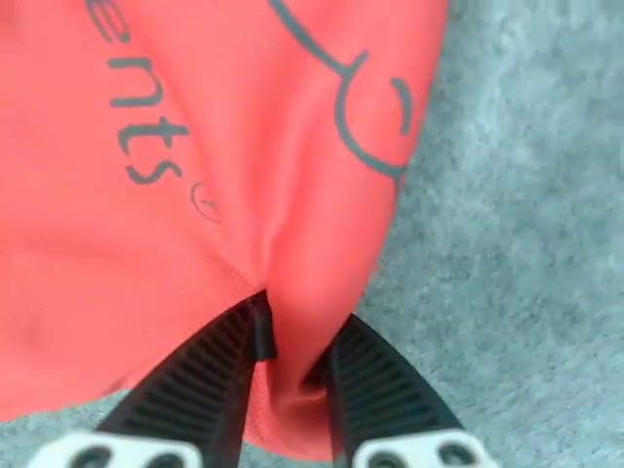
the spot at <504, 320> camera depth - 0.160 m
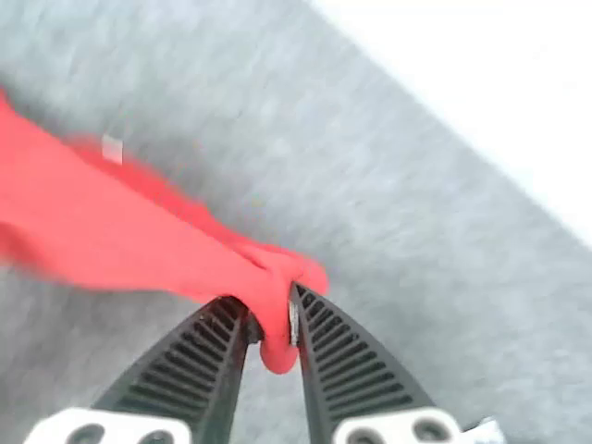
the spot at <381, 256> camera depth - 0.388 m
